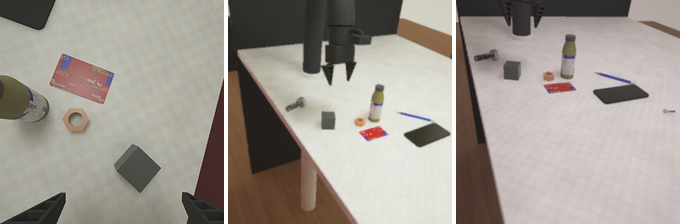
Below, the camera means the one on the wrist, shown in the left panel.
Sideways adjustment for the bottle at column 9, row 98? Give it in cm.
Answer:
10.0 cm left.
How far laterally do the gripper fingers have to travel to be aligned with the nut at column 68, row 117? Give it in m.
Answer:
0.078 m left.
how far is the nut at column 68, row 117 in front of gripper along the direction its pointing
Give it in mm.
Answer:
Around 130 mm.
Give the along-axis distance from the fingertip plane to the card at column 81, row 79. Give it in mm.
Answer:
Around 159 mm.
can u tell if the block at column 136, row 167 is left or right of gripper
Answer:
Right.
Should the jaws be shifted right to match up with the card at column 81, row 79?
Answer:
Nope.
